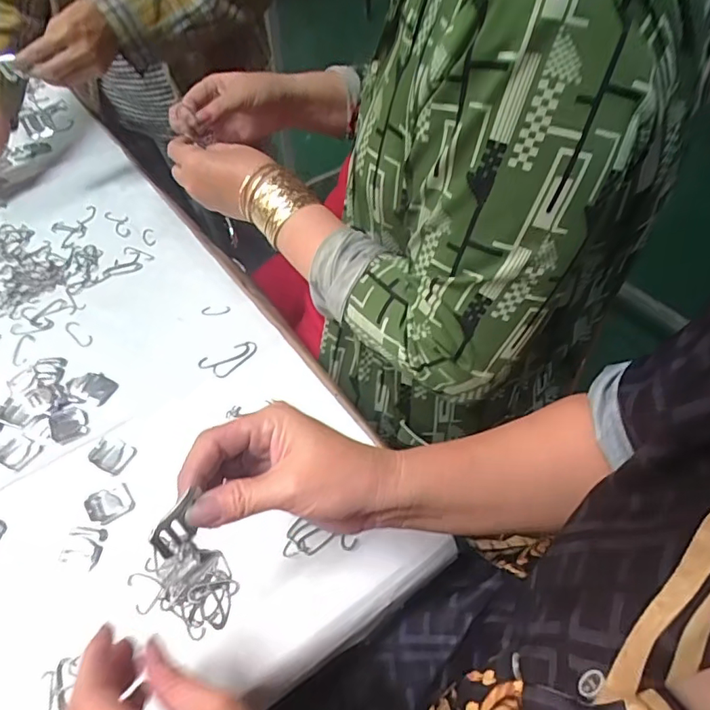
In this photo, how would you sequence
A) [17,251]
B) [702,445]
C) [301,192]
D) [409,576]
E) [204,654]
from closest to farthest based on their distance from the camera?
[702,445]
[204,654]
[409,576]
[301,192]
[17,251]

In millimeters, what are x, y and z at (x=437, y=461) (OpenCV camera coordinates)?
(49, 64, 318)

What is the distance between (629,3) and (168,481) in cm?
45.8

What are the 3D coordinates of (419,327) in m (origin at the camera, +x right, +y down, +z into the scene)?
(0.047, -0.020, 0.389)

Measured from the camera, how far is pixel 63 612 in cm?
39.6

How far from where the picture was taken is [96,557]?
1.381ft

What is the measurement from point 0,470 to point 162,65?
56.8cm

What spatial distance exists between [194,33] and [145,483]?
53.7cm

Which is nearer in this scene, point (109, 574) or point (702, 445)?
point (702, 445)

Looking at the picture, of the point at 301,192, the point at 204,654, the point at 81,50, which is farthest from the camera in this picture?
the point at 81,50

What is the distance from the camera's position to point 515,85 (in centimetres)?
28.5

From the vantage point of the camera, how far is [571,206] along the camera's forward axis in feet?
1.03

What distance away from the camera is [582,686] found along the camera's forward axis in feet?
0.77

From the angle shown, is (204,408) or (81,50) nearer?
(204,408)

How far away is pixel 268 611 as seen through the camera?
39.7 centimetres

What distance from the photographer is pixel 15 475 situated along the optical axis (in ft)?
1.52

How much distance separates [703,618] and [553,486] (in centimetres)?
14.2

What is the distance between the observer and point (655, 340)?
137.6 centimetres

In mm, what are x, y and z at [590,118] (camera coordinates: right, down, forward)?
(127, -128, 288)

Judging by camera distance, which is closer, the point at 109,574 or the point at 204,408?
the point at 109,574

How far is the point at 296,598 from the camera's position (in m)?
0.40

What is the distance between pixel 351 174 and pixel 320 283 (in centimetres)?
11.3

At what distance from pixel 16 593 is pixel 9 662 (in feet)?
0.16
